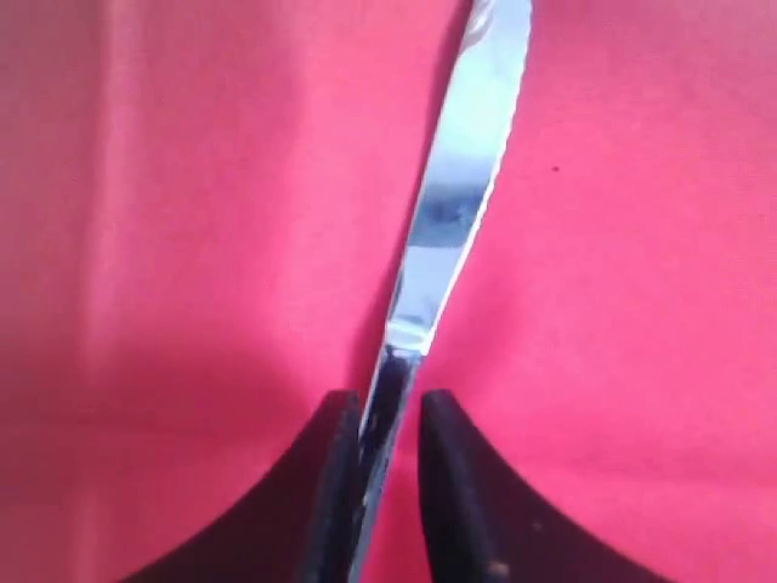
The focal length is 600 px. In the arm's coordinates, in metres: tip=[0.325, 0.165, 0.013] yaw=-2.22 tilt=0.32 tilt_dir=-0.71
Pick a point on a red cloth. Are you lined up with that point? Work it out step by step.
Red cloth: pixel (211, 158)
Where the gripper would land: (389, 408)
Offset right in the picture ≈ -0.043 m
Offset up in the picture ≈ 0.058 m
Picture right, in the arm's axes = (cos(yaw), sin(yaw)) = (cos(-2.22), sin(-2.22)) = (-0.605, -0.797)
Picture up, in the arm's axes = (-sin(yaw), cos(yaw)) = (0.797, -0.605)
Move = offset right * picture right + offset up * picture up = -0.043 * (-0.605, -0.797) + 0.058 * (0.797, -0.605) = (0.072, -0.001) m
Goal = tip + move = (0.325, 0.165) + (0.072, -0.001) = (0.397, 0.164) m
Distance to move = sqrt(0.072^2 + (-0.001)^2) = 0.072 m
Lined up (within 0.02 m)? 0.072 >= 0.02, so no
